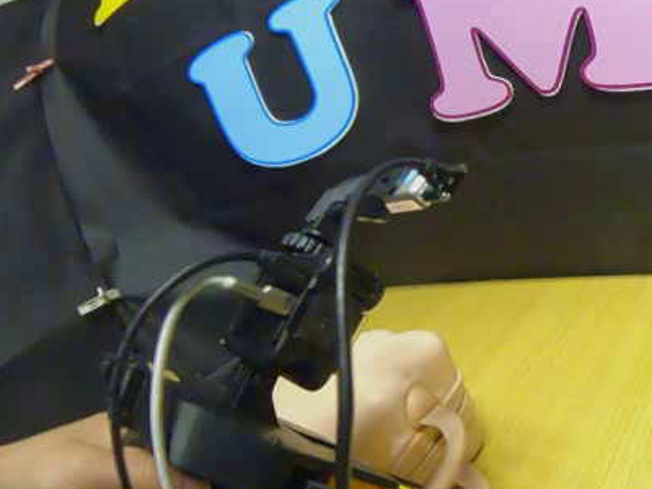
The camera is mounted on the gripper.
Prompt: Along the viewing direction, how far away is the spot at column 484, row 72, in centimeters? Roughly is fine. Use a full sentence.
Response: Seen from the camera, the spot at column 484, row 72 lies at a depth of 63 cm.

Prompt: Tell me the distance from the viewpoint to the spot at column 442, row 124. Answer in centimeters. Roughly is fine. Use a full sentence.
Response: Measured from the camera, the spot at column 442, row 124 is 70 cm away.

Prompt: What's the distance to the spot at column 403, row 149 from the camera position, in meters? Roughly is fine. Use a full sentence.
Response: The spot at column 403, row 149 appears at a camera distance of 0.76 m.

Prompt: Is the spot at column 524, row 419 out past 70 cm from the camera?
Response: No

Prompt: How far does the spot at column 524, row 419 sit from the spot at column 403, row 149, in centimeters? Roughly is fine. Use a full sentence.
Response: In the real scene, the spot at column 403, row 149 and the spot at column 524, row 419 are separated by 47 cm, point to point.

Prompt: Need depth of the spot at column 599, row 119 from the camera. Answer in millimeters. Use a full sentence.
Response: The camera is separated from the spot at column 599, row 119 by 569 mm.

